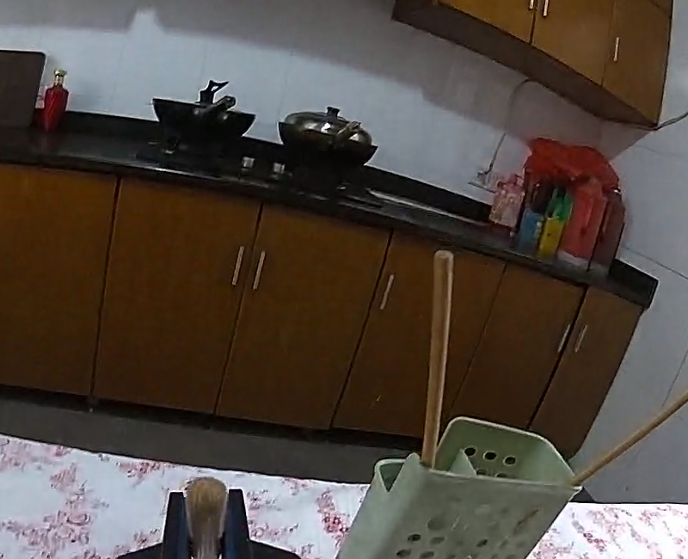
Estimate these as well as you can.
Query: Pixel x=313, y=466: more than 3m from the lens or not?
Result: No.
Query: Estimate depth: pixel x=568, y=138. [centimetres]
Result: Its depth is about 226.1cm.
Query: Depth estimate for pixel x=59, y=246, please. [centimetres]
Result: The camera is 126.4cm from pixel x=59, y=246.
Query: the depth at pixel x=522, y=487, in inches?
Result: Looks like 11.7in.
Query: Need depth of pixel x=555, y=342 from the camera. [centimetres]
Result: About 183.3cm from the camera.
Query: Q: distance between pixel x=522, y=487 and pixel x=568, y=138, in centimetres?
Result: I get 232.0cm.
